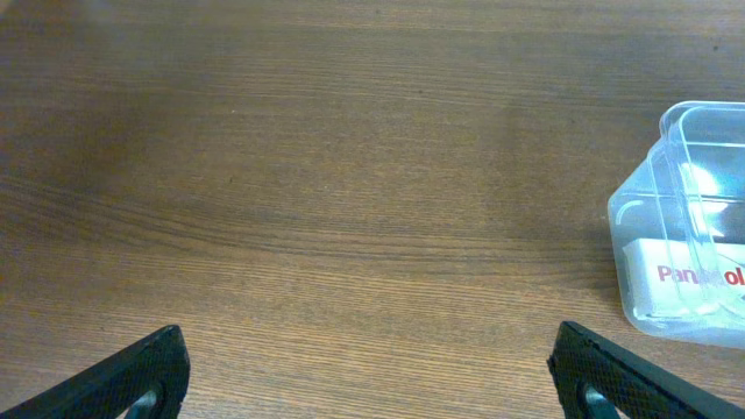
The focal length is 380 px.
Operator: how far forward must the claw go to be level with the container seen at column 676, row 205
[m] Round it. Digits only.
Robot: 0.12
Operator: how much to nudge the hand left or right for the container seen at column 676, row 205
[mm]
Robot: 172 to the right
